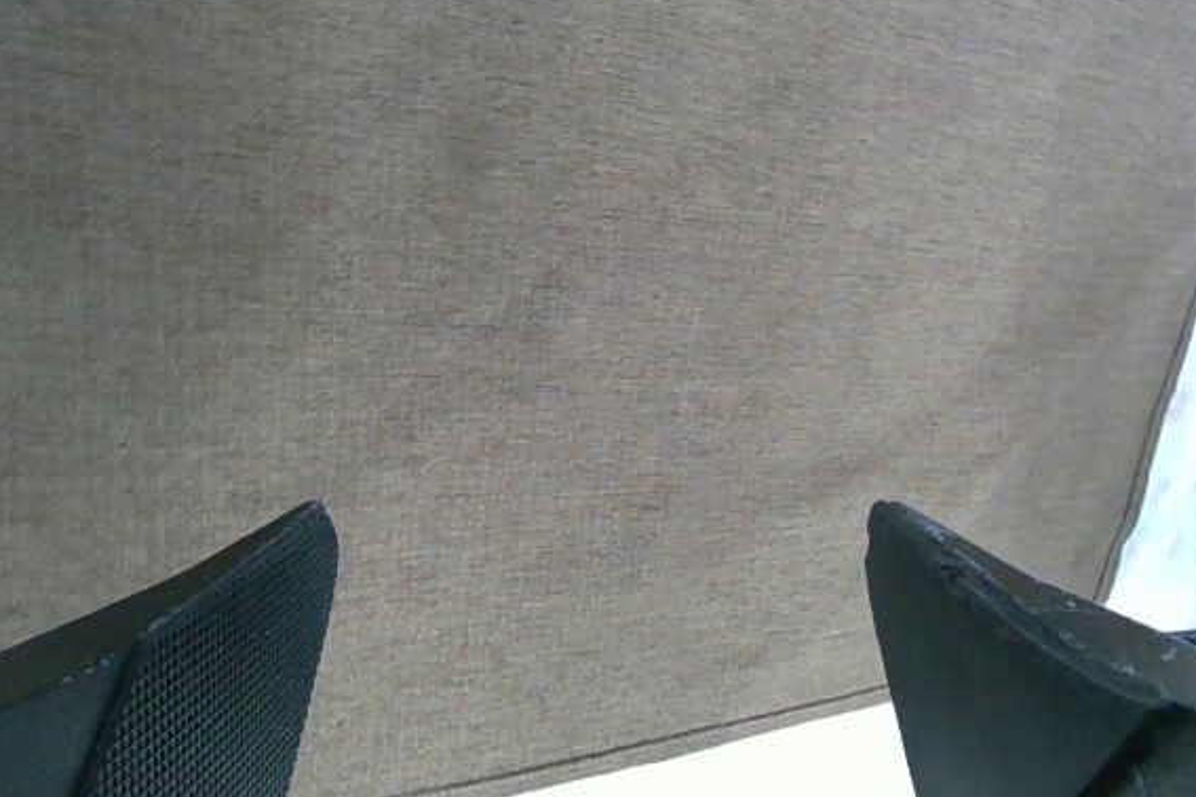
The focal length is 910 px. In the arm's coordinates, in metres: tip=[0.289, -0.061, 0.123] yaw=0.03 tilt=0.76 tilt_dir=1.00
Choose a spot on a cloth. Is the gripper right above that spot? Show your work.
Cloth: at (536, 264)
Spot straight below the gripper: (407, 388)
Offset right in the image ~ 0.037 m
Offset up in the image ~ 0.031 m
Image right, in the arm's axes = (cos(yaw), sin(yaw)) = (cos(0.03), sin(0.03)) = (1.000, 0.030)
Image up, in the arm's axes = (-sin(yaw), cos(yaw)) = (-0.030, 1.000)
Move = offset right * image right + offset up * image up = 0.037 * (1.000, 0.030) + 0.031 * (-0.030, 1.000) = (0.036, 0.032) m
Goal = tip + move = (0.289, -0.061) + (0.036, 0.032) = (0.325, -0.029) m
Length of the move = sqrt(0.036**2 + 0.032**2) = 0.048 m
Lined up (within 0.02 m)? 0.048 >= 0.02, so no
